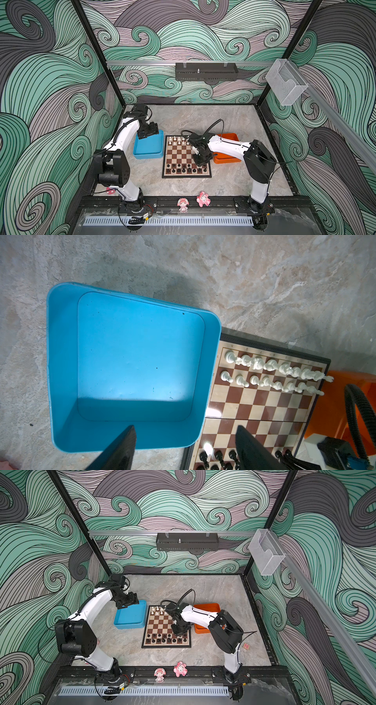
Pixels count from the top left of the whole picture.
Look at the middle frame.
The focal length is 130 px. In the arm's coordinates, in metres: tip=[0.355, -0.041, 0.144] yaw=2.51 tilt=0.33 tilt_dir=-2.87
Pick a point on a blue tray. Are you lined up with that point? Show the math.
Blue tray: pixel (60, 357)
Spot straight below the gripper: (167, 371)
Error right in the image ≈ -0.124 m
Error up in the image ≈ 0.038 m
Image right, in the arm's axes = (cos(yaw), sin(yaw)) = (cos(2.51), sin(2.51)) = (-0.807, 0.590)
Image up, in the arm's axes = (-sin(yaw), cos(yaw)) = (-0.590, -0.807)
Move = error right × image right + error up × image up = -0.124 × (-0.807, 0.590) + 0.038 × (-0.590, -0.807) = (0.078, -0.104) m
New position = tip + move = (0.355, -0.041) + (0.078, -0.104) = (0.433, -0.145) m
Distance to move = √(0.078² + (-0.104)²) = 0.130 m
Lined up (within 0.02 m)? 0.130 ≥ 0.02, so no
